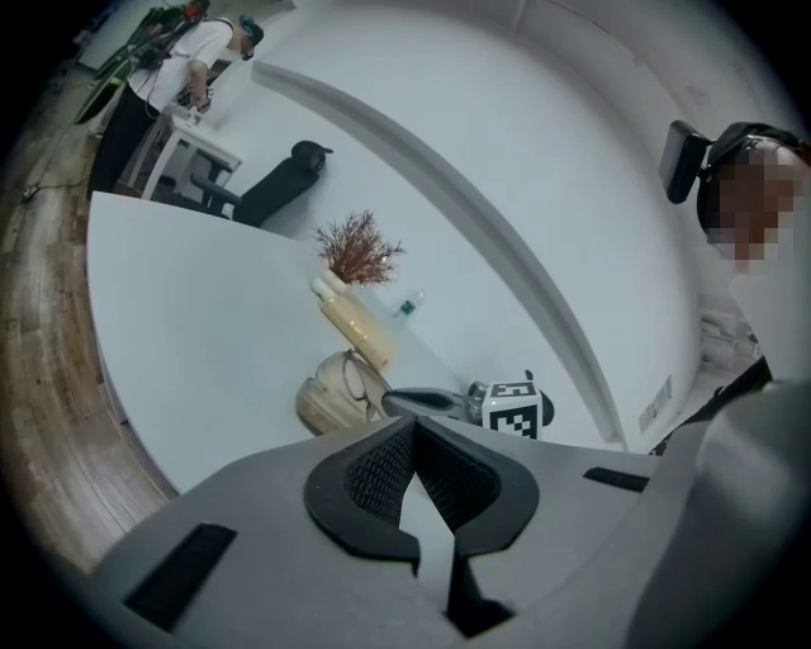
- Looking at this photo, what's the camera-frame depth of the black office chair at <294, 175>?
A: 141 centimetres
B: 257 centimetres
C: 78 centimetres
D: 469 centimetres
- C
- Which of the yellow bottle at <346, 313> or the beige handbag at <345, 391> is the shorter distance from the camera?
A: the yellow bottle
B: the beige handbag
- B
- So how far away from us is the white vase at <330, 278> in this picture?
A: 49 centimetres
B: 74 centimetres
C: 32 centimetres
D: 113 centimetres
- A
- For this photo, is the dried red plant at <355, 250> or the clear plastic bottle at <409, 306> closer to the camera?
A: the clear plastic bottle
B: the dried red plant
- B
